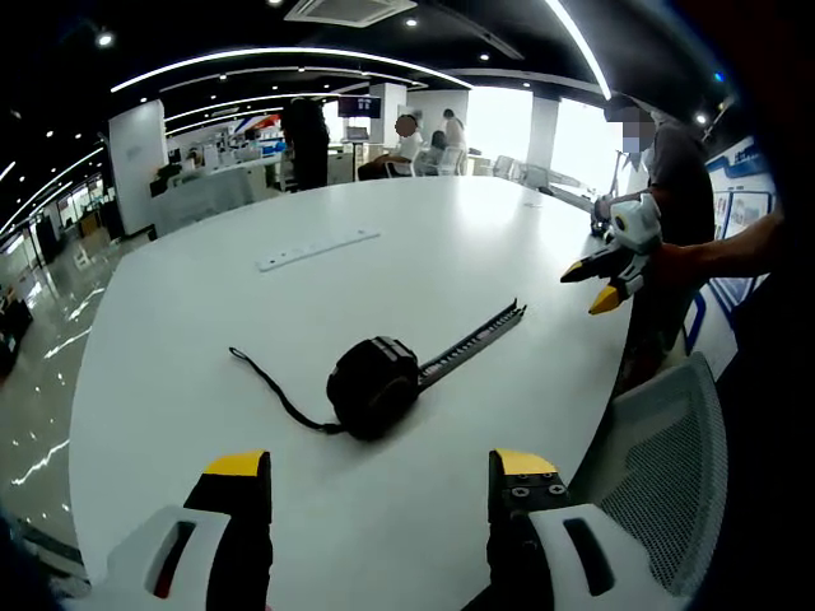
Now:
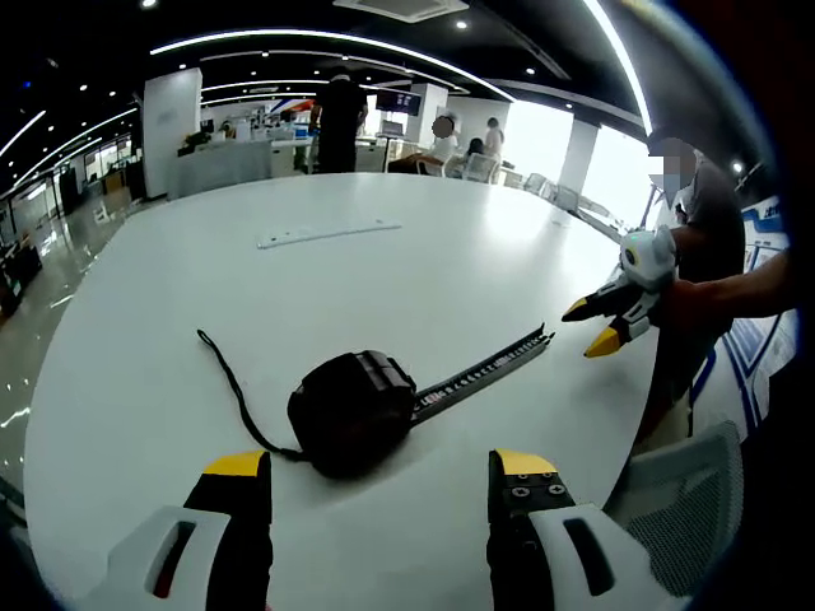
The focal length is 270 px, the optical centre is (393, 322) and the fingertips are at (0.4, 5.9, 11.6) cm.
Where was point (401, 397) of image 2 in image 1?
[408, 366]
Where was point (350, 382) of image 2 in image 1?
[370, 360]
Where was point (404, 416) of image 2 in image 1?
[412, 383]
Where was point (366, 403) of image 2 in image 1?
[382, 376]
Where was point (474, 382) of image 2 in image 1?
[463, 353]
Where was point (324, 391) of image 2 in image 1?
[351, 371]
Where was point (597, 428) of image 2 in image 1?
[575, 385]
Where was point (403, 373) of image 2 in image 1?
[406, 349]
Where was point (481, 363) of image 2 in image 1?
[467, 338]
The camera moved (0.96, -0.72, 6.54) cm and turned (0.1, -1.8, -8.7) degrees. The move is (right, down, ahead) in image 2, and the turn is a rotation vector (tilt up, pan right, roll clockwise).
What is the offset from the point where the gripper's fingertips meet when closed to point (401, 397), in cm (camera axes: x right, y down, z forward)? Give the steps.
In image 1: (408, 366)
Lens distortion: small
Without the rotation = (408, 366) rotated by (-0.1, 1.8, 8.7) degrees = (410, 369)
Shift in y = 369 - 397 = -28 px
Pixels from centre = 369 - 322 = 47 px
Depth = (focal length * move down - pixels from centre * move ahead) / shift = (270 * (-0.72) - 47 * 6.54) / (-28) = (-194.4 - 307.38) / (-28) = -501.78 / (-28) = 17.9 cm
Right of the camera ≈ 0.6 cm
Down from the camera ≈ 5.2 cm
Offset = (right, down, depth) - fingertips = (0.6, 5.2, 17.9) - (0.4, 5.9, 11.6) = (0.2, -0.7, 6.3) cm
If I closed now, would that point be between the fingertips? no
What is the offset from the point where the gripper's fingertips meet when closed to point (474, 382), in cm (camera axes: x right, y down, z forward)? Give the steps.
In image 1: (463, 353)
Lens distortion: too large to triangulate
Depth ≈ 25.8 cm
Right of the camera ≈ 8.1 cm
Down from the camera ≈ 6.1 cm
Offset = (right, down, depth) - fingertips = (8.1, 6.1, 25.8) - (0.4, 5.9, 11.6) = (7.7, 0.2, 14.2) cm
If I closed now, would that point be between the fingertips? no
